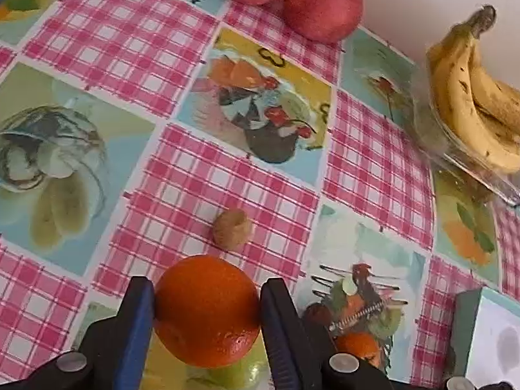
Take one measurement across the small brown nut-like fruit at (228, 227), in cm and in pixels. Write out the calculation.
Actual size: about 2.6 cm
Edge pixels: (213, 219), (250, 240)
Size in the image = sqrt((250 - 213)^2 + (240 - 219)^2) = 43 px
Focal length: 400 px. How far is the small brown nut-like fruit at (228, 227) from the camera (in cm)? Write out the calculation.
Depth = focal length * actual size / size in the image = 400 * 2.6 / 43 = 24.2 cm
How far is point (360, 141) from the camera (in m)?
0.324
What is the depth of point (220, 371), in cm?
19.3
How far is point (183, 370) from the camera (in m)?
0.211
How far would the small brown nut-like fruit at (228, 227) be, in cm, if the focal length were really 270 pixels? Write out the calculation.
Depth = focal length * actual size / size in the image = 270 * 2.6 / 43 = 16.3 cm
